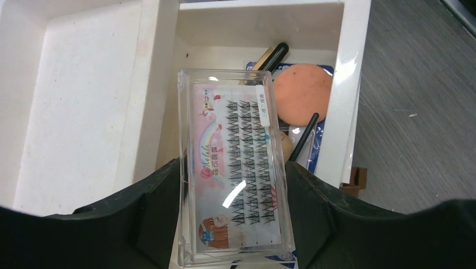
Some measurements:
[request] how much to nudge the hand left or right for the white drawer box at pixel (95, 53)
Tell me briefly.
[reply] I'd say 0.122 m left.
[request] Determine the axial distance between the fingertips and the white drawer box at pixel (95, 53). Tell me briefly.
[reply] 0.108 m.
